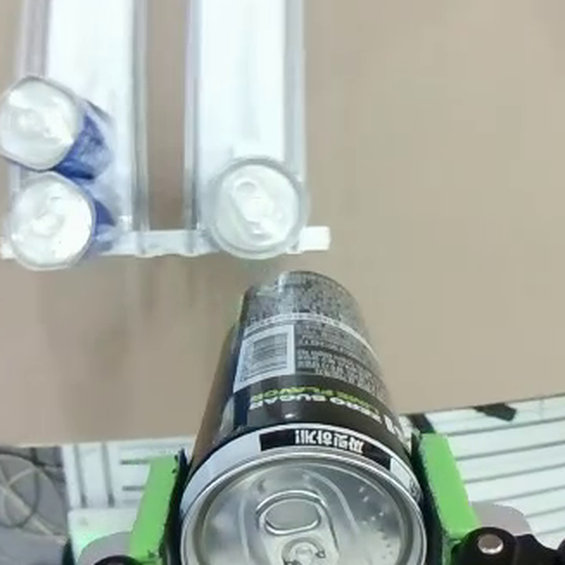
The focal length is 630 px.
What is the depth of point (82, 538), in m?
0.613
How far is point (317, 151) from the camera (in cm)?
47.4
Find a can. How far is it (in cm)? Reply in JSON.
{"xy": [45, 128], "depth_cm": 31.7}
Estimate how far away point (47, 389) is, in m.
0.472
